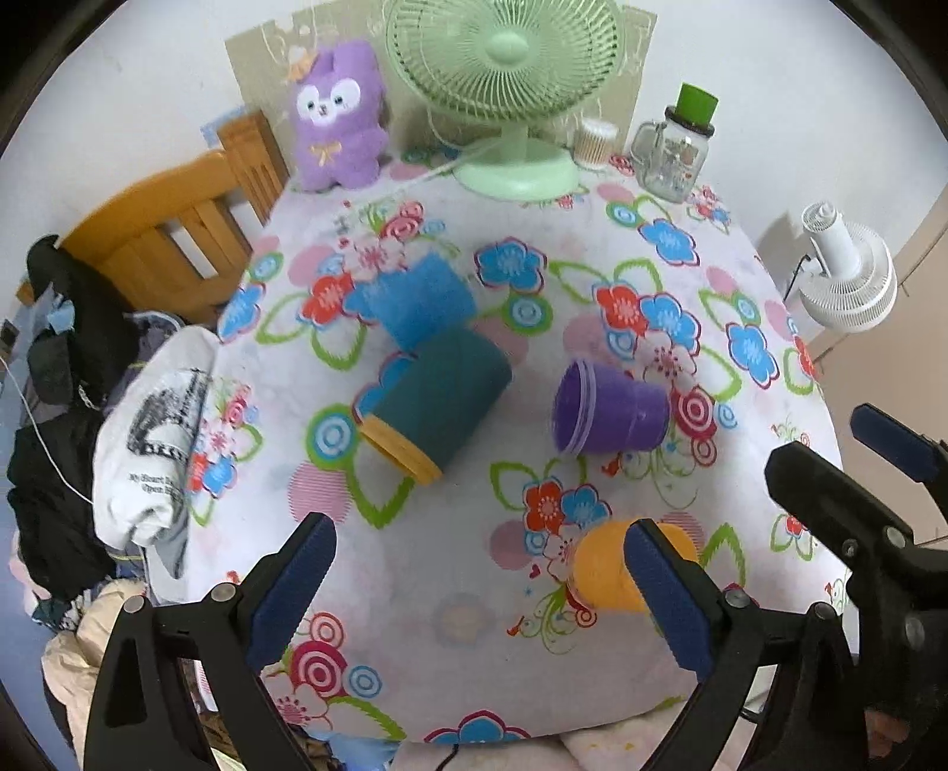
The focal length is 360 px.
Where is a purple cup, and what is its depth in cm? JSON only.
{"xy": [604, 410], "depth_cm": 22.5}
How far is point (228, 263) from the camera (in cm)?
57.0
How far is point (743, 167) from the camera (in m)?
0.45
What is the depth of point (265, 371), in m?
0.31
